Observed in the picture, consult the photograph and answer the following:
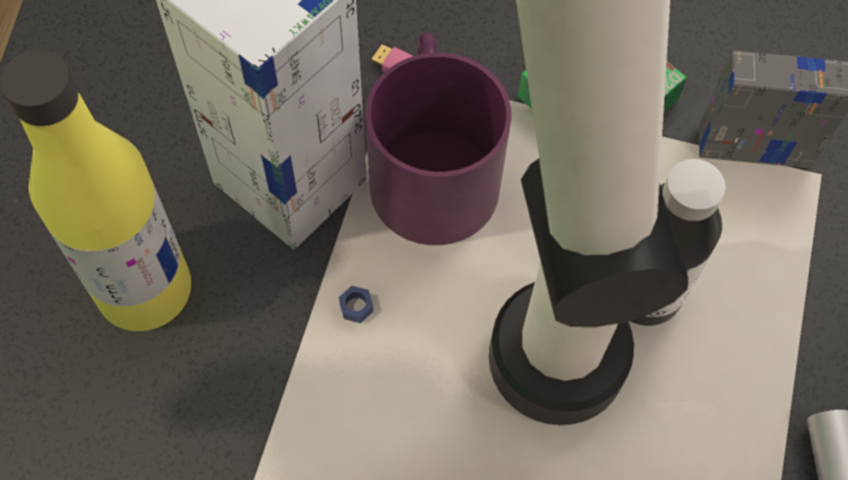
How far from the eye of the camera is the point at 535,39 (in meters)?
0.35

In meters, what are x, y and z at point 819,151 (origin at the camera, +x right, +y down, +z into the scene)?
(0.258, -0.058, 0.727)

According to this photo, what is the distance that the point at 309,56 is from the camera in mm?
568

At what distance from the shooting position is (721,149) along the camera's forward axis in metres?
0.74

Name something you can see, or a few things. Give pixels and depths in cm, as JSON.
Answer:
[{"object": "bottle", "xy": [96, 198], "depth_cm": 55.5}, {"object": "mug", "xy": [436, 135], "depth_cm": 75.0}]

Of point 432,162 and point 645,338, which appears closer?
point 645,338

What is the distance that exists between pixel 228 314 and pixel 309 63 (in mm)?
195

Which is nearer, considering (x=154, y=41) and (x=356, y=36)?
(x=356, y=36)

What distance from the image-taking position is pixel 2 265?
70.8 centimetres

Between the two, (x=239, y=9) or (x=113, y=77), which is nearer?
(x=239, y=9)

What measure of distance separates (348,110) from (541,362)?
0.598 feet

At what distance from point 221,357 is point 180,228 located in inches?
3.71

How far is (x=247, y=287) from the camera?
0.70 metres

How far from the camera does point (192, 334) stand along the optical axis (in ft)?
2.26

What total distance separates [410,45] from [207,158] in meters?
0.17

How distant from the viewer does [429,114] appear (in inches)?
28.78

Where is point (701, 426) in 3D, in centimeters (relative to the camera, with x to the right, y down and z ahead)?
(16.6, 11.2, 66.8)

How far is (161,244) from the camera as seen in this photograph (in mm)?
626
